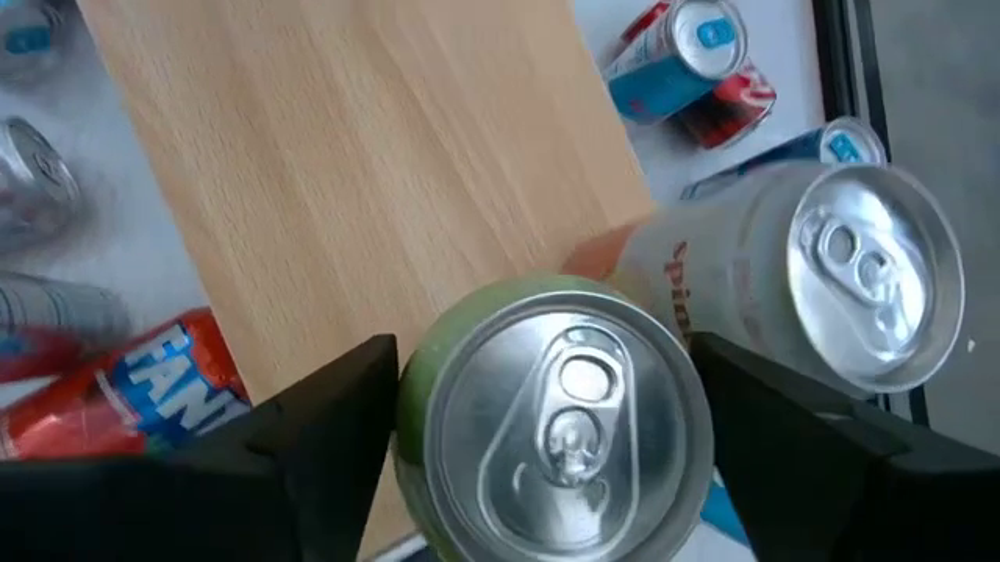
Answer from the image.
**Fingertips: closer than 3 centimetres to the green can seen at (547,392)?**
yes

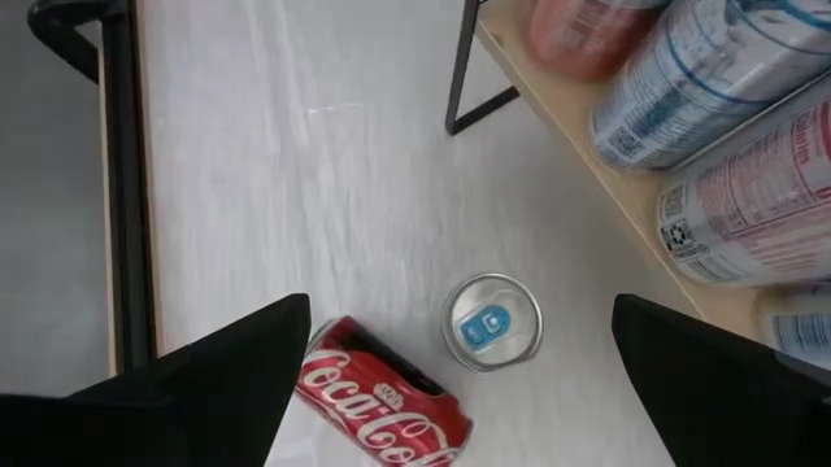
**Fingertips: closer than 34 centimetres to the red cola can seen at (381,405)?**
yes

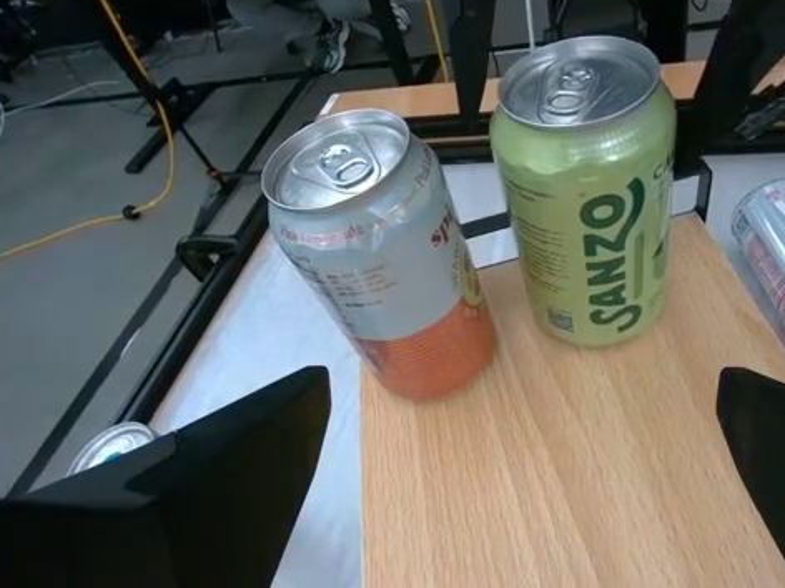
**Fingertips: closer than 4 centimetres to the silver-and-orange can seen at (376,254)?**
no

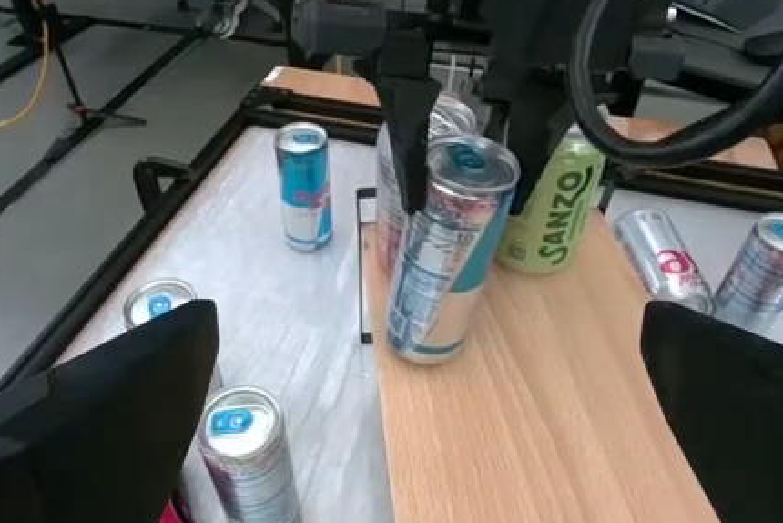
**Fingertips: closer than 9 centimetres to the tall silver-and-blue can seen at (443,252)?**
no

